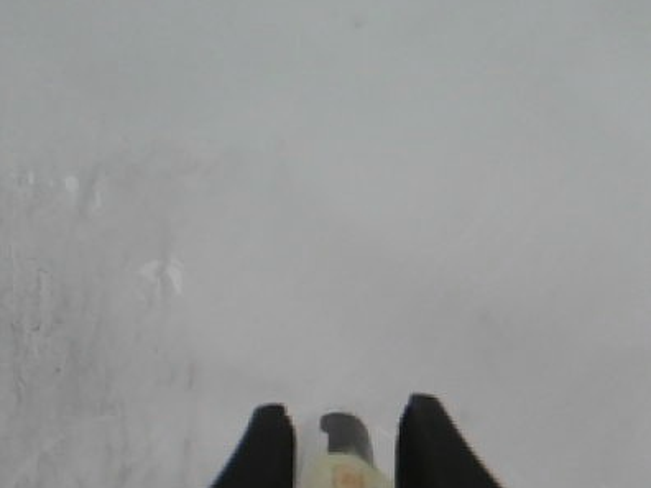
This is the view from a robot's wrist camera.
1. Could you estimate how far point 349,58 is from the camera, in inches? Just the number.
10.1
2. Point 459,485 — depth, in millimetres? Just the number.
88
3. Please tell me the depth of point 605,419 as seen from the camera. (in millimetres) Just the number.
205
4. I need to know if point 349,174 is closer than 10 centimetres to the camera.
No.
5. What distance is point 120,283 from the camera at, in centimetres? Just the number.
25.2
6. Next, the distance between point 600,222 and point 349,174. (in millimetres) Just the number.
74
